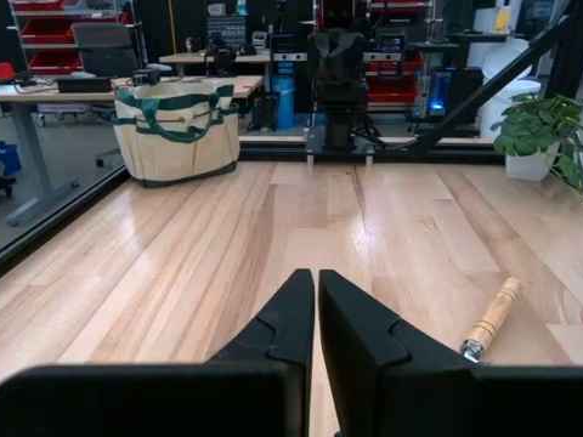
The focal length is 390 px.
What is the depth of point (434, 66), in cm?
410.4
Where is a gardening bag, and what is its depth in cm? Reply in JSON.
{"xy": [176, 123], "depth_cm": 58.2}
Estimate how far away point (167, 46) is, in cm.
485.5
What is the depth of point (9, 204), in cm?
270.9
